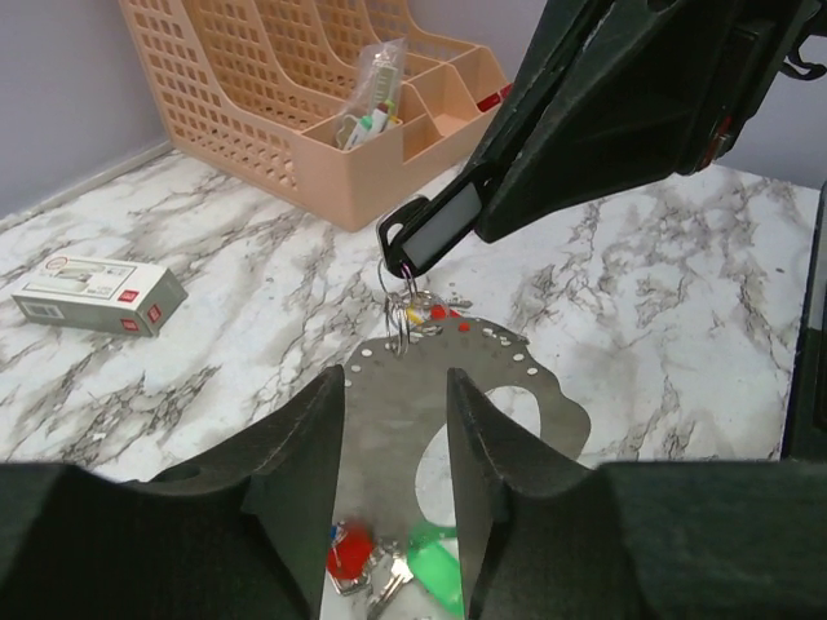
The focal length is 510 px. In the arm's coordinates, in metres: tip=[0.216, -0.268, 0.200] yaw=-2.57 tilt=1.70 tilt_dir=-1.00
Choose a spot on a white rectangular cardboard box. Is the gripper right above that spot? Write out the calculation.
White rectangular cardboard box: at (73, 291)
Going straight down, the gripper lands at: (407, 600)
Offset right in the image ≈ -0.270 m
Offset up in the image ≈ 0.213 m
Image right, in the arm's axes = (cos(yaw), sin(yaw)) = (cos(-2.57), sin(-2.57)) = (-0.841, -0.541)
Image up, in the arm's axes = (-sin(yaw), cos(yaw)) = (0.541, -0.841)
Move = offset right × image right + offset up × image up = -0.270 × (-0.841, -0.541) + 0.213 × (0.541, -0.841) = (0.342, -0.033) m
New position = tip + move = (0.216, -0.268) + (0.342, -0.033) = (0.558, -0.301) m
Length of the move = √(0.342² + (-0.033)²) = 0.344 m
Lined up (within 0.02 m)? 0.344 ≥ 0.02, so no
